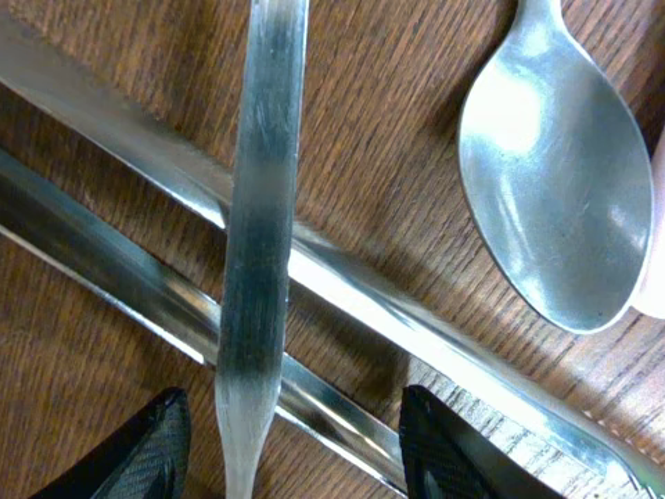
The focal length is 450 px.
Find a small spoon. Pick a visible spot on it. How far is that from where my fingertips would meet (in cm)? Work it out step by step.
Where the fingertips would meet: pixel (293, 410), depth ≈ 9.5 cm
Small spoon: pixel (553, 151), depth ≈ 7.0 cm
Forward = object depth - fingertip depth = 7.0 - 9.5 = -2.5 cm
Right of the fingertips ≈ 4.1 cm
Down from the fingertips ≈ -4.9 cm
Straight-line distance = √(forward² + right² + down²) = √((-2.5)² + 4.1² + (-4.9)²) = 6.9 cm
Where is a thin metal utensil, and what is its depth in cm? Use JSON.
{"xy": [266, 151], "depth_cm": 6.1}
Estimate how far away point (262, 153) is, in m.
0.061
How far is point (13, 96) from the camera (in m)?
0.075
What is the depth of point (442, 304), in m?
0.090
